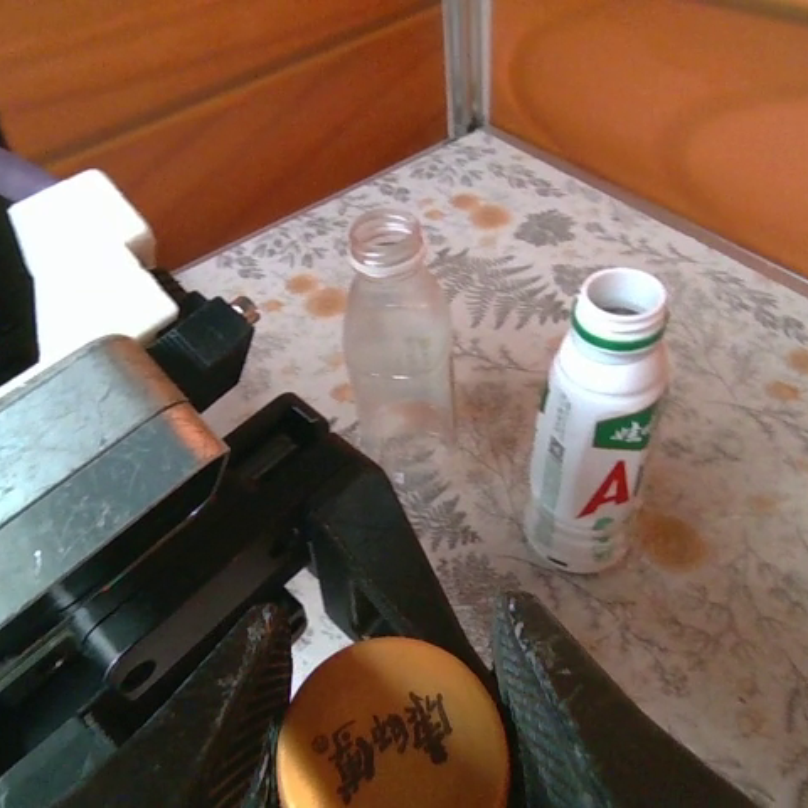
**Please give distance of the gold cap at x=393, y=724 from the white bottle at x=598, y=416. Tell me briefly.**
approx 24.8 cm

**Hey, how wide's the white bottle at x=598, y=416? Tell me briefly.**
5.2 cm wide.

**how far away is the white bottle at x=598, y=416 from the camera in this shot
Tell me briefly.**
Around 30.2 cm.

**What's the depth of the gold cap at x=393, y=724 in this frame? Tell me briefly.**
About 7.9 cm.

